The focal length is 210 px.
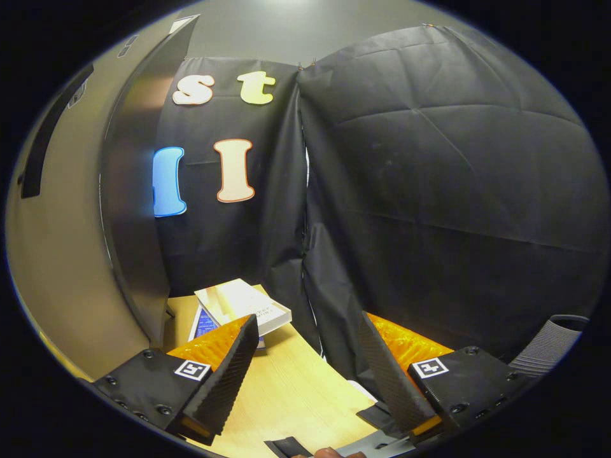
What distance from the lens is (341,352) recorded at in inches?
31.97

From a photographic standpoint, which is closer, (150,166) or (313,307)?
(150,166)

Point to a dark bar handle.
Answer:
(41, 151)

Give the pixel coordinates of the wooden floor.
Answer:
[287, 394]

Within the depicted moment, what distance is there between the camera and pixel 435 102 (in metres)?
0.36

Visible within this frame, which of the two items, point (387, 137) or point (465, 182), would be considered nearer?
point (465, 182)

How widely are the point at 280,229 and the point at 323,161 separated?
391 mm

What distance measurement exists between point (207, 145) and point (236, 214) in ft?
1.17

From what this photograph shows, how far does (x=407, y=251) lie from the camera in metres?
0.55

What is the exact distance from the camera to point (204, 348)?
0.09 m

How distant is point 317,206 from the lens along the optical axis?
2.955 ft

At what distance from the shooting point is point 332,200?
79.1cm

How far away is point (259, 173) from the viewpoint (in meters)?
0.86

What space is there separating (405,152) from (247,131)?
2.203ft

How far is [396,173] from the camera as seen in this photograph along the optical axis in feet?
1.74

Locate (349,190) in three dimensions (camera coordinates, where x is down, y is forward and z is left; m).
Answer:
(-0.159, 0.711, -0.157)

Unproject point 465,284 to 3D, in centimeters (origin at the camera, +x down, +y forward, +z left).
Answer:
(16.5, 39.8, -42.6)

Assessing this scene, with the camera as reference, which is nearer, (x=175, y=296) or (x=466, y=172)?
(x=466, y=172)

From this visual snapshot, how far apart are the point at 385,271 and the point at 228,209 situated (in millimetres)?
660
